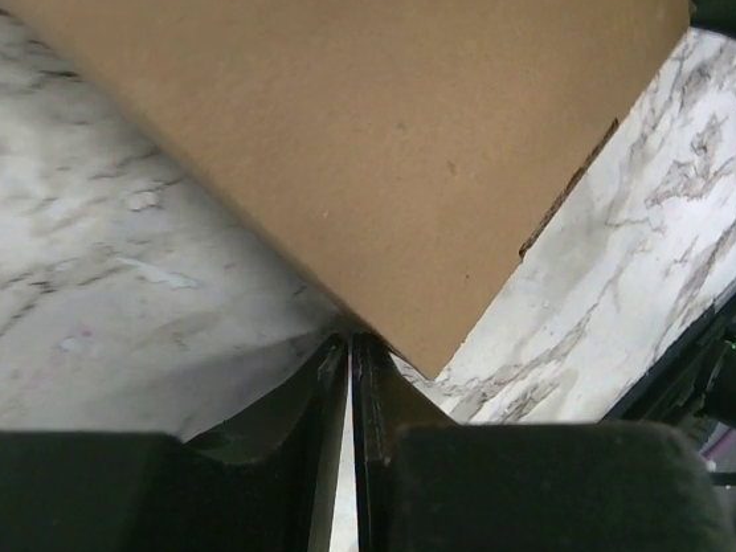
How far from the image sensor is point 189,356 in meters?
0.12

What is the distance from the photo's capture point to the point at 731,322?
1.123ft

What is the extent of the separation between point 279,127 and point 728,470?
57.4 centimetres

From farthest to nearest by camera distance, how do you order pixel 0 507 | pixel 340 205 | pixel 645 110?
pixel 645 110, pixel 340 205, pixel 0 507

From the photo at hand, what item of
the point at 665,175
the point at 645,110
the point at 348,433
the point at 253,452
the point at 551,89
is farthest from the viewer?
the point at 665,175

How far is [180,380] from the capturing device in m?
0.12

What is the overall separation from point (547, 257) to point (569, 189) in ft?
0.23

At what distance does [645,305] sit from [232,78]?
0.26m

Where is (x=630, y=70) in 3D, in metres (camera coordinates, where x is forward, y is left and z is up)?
(0.135, -0.069, 0.054)

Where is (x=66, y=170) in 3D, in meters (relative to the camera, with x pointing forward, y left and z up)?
(0.098, 0.057, 0.020)

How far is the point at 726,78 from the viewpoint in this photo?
24.5cm

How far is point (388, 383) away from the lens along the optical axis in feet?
0.33

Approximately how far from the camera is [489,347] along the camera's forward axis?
0.20 meters

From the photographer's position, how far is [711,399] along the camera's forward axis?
0.33 m

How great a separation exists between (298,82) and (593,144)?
8.7 cm

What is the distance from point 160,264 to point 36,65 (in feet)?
0.14

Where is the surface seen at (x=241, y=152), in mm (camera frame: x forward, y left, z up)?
(84, 20, 20)

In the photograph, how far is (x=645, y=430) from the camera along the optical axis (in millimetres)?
34

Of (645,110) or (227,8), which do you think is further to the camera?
(645,110)

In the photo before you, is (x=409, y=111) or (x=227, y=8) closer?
(x=227, y=8)

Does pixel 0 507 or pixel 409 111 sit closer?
pixel 0 507

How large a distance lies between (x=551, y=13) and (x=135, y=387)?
0.12m

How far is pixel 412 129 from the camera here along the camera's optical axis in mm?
101
